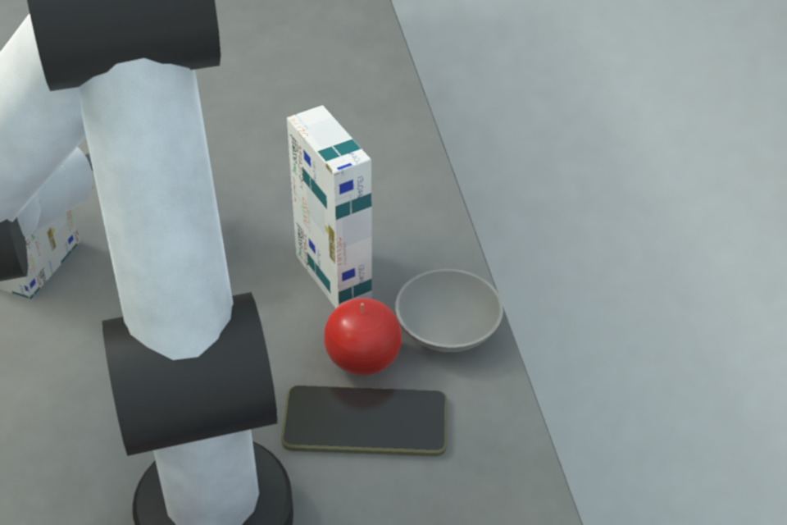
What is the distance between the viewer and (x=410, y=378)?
1.059 m

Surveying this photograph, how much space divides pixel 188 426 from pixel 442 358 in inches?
13.79

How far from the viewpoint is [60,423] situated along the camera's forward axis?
1018mm

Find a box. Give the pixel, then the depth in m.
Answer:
[331,205], 1.027 m

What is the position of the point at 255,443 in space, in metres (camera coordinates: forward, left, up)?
(0.964, 0.116, -0.152)

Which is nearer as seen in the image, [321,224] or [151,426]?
[151,426]

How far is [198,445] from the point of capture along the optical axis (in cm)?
81.6

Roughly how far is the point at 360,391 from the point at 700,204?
1.373m

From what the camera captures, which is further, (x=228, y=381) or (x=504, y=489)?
(x=504, y=489)

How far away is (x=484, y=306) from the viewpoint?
3.630ft

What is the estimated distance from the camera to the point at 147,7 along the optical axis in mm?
670

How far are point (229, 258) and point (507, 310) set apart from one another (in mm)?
939

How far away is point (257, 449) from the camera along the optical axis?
0.958 metres

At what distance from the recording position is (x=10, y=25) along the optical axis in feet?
4.827

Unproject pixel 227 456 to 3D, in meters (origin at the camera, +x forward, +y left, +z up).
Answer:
(0.839, 0.121, -0.142)

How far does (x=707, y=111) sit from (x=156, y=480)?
1813 mm

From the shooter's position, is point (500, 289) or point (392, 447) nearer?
point (392, 447)

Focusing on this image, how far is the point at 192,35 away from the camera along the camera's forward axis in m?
0.687
